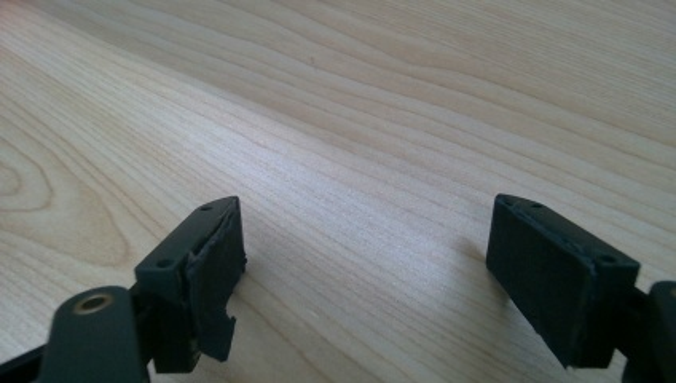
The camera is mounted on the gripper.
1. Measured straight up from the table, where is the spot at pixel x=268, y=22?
0.0 inches
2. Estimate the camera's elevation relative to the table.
4.2 inches
